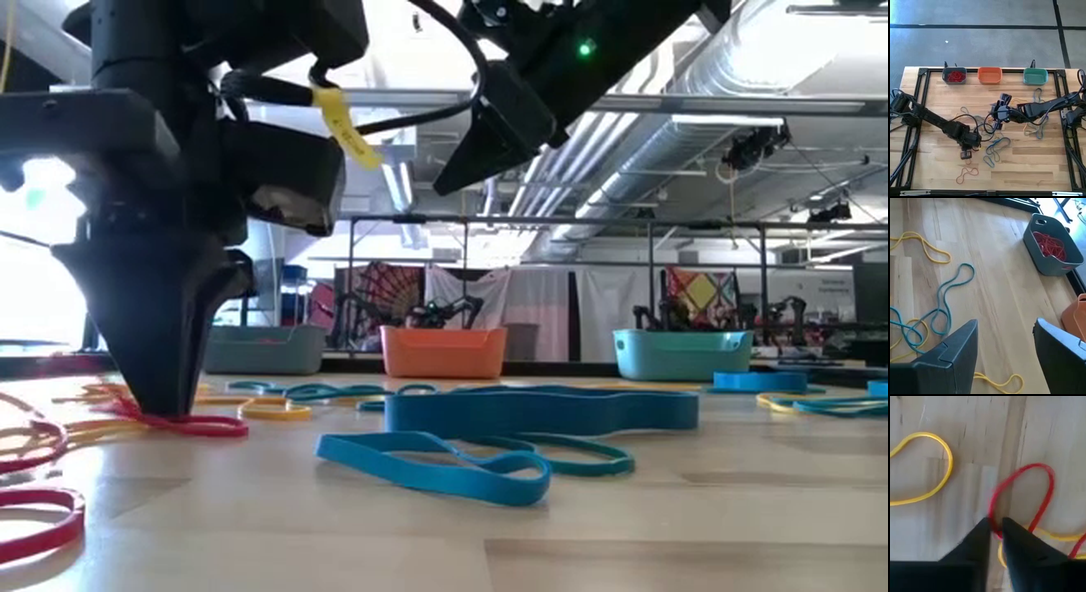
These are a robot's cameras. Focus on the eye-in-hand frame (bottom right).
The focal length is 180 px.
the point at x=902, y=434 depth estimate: 9 cm
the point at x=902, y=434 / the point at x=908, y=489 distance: 3 cm
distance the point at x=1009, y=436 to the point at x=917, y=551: 9 cm
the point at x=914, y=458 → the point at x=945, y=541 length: 5 cm
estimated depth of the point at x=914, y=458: 9 cm
